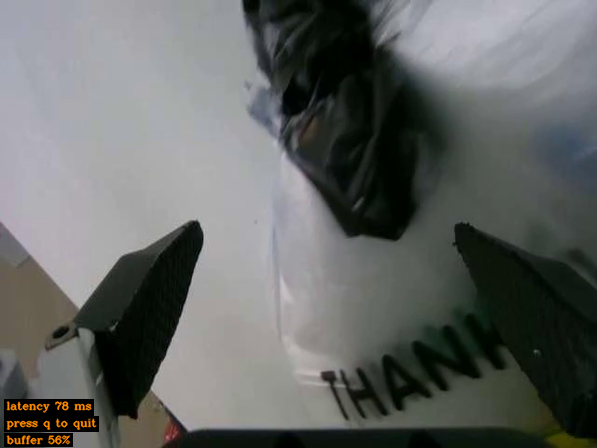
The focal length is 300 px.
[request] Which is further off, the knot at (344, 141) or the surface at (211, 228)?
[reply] the surface at (211, 228)
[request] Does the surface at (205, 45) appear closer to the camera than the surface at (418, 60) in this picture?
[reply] no
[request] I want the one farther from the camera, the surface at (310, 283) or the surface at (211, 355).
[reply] the surface at (211, 355)
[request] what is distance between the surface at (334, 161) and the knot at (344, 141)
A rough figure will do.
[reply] 8 millimetres
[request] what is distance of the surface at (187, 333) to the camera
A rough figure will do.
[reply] 437 millimetres
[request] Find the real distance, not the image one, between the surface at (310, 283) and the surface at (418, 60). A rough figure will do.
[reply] 110 millimetres
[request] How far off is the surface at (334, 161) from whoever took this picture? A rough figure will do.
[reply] 138 millimetres
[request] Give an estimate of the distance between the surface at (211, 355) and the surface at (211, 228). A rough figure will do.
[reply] 200 millimetres
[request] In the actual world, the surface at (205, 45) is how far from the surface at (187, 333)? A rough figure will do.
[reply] 330 millimetres
